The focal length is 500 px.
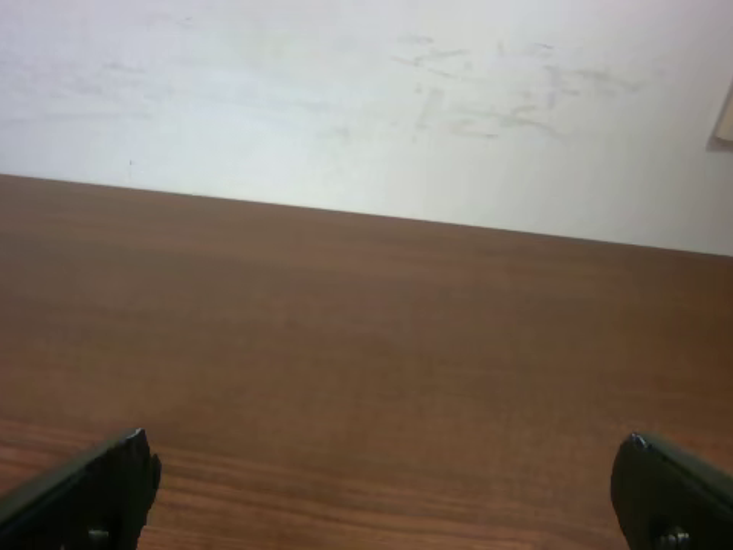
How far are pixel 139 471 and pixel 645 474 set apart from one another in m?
0.090

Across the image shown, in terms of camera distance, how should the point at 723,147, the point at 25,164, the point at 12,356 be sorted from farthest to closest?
the point at 25,164 > the point at 723,147 > the point at 12,356

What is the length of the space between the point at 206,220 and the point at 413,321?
11.24 inches

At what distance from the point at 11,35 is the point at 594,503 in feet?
2.398

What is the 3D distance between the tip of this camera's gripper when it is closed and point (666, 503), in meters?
0.048

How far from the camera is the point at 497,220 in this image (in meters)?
0.622

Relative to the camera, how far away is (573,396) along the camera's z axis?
0.365m

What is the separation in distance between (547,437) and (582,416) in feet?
0.128

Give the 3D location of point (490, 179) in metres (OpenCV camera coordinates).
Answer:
(0.151, -0.116, 0.597)

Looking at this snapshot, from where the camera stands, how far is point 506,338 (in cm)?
42.3

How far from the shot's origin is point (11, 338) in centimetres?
37.9

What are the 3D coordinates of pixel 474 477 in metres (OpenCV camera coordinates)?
(0.065, 0.122, 0.296)

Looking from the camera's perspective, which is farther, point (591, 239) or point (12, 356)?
point (591, 239)

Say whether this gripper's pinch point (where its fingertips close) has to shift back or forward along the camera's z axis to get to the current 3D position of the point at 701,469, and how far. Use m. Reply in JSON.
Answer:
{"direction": "back", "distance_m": 0.022}

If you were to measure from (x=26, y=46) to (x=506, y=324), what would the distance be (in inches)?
24.13

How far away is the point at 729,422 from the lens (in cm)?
35.3

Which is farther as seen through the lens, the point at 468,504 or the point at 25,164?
the point at 25,164

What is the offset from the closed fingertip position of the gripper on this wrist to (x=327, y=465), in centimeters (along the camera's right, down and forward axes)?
(-2.6, 7.9, 20.2)

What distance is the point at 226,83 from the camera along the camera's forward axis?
1.880ft

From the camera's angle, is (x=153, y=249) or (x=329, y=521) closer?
(x=329, y=521)

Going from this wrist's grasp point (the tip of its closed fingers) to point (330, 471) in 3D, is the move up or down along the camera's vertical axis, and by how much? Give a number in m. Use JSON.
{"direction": "down", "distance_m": 0.082}

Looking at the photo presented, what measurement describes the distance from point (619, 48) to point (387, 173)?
0.285m

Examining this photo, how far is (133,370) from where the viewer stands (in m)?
0.358

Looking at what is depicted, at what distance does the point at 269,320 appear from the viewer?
42.1 centimetres

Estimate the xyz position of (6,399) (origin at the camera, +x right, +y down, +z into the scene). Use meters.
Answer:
(-0.232, 0.081, 0.326)

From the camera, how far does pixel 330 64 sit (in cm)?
55.2

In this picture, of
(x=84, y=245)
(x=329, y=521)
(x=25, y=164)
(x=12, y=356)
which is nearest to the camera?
(x=329, y=521)
